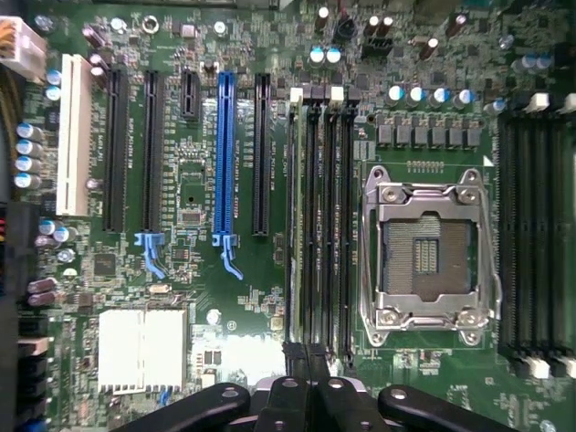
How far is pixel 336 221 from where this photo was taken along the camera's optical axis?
0.207 metres

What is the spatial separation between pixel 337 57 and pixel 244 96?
0.057 m

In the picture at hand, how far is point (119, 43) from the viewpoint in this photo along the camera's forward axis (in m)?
0.208

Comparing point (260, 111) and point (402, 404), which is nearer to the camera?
point (402, 404)

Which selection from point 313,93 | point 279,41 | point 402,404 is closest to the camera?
point 402,404

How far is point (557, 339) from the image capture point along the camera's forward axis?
0.207 m

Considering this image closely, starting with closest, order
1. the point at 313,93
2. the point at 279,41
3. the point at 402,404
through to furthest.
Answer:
the point at 402,404 → the point at 313,93 → the point at 279,41

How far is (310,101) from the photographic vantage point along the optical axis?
0.655 feet

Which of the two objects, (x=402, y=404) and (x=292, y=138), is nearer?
(x=402, y=404)

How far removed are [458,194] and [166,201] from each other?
0.168 meters

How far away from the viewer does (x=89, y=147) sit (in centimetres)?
20.2

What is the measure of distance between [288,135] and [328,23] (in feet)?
0.236

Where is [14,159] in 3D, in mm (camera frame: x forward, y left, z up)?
(197, 152, 31)

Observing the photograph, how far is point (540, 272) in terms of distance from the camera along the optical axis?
209 mm

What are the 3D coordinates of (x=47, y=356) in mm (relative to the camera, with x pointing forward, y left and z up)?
(198, 134, -79)

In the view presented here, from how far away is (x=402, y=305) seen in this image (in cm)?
20.3

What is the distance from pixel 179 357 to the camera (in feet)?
0.630

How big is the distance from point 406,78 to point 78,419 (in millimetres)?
272

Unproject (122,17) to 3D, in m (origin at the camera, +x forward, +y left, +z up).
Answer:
(0.208, 0.096, 0.115)

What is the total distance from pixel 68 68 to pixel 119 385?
17.3 cm

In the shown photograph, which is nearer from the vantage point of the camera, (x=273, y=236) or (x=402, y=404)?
(x=402, y=404)

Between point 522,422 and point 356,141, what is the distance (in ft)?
0.632

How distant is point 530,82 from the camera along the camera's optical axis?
0.714 feet
